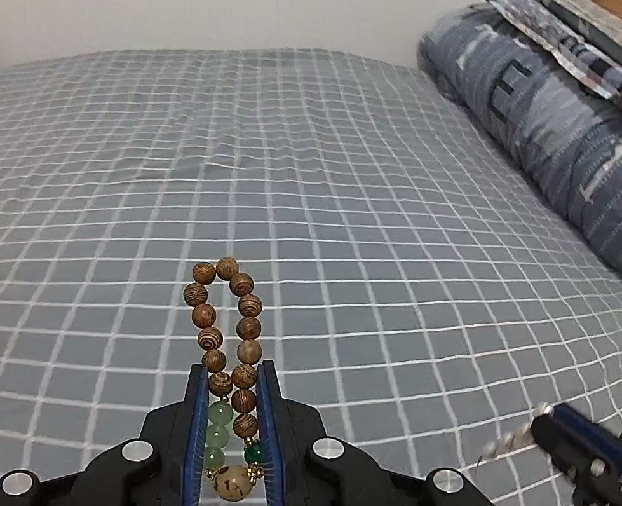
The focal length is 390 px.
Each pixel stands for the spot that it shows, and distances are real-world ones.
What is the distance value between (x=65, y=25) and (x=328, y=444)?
124.1 centimetres

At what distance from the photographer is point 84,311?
1.072 ft

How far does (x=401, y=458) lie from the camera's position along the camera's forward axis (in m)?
0.273

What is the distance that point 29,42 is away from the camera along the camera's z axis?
0.820 meters

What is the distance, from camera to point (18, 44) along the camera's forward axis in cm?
81.1

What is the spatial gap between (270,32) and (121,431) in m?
1.073

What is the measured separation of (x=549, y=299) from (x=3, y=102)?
1.188m

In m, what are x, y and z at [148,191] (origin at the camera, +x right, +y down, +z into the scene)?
(-0.226, -0.090, 0.514)

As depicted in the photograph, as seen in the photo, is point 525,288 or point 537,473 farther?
point 525,288

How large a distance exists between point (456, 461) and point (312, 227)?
32.8 centimetres

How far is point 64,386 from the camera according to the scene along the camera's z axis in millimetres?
260

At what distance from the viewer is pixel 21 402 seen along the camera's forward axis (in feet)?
0.774

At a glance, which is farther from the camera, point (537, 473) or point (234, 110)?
point (234, 110)

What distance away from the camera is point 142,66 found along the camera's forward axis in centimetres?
86.7

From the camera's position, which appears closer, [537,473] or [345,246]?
[537,473]

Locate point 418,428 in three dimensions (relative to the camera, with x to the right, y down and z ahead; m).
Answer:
(0.095, 0.141, 0.295)

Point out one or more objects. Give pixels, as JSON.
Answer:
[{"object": "wooden bead bracelet", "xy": [227, 325]}, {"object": "pearls", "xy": [513, 437]}]

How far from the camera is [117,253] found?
40.1 cm
